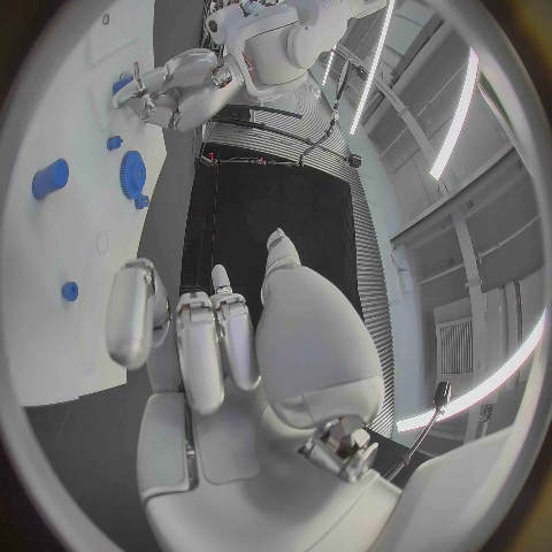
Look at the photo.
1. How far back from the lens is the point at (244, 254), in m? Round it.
0.89 m.
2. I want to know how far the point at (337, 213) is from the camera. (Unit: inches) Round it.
49 in.
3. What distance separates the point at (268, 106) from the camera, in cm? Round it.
52 cm.
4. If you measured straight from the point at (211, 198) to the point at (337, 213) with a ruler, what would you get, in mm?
1018 mm.
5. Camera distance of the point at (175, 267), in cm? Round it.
45 cm.
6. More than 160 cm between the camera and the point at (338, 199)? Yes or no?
No.
